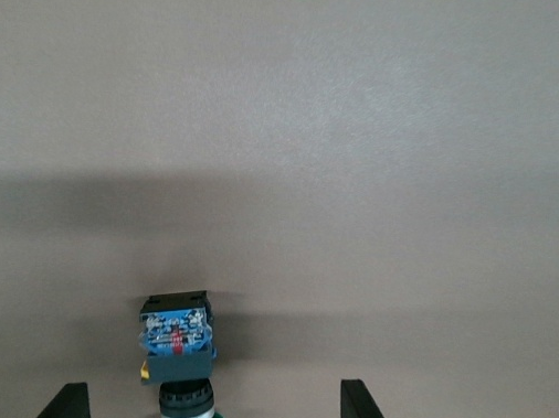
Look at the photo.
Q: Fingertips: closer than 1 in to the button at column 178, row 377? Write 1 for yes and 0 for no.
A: 0
